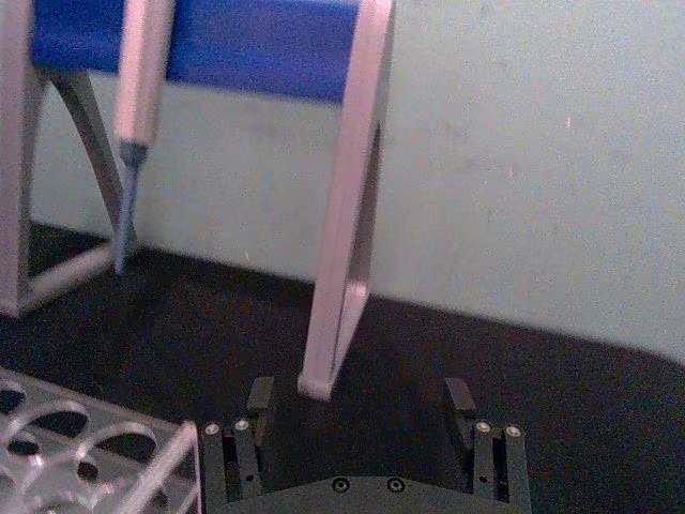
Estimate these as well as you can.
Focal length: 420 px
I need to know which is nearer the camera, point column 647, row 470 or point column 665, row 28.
Point column 647, row 470.
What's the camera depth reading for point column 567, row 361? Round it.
0.39 meters.
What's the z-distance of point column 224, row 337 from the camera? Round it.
0.37 meters.
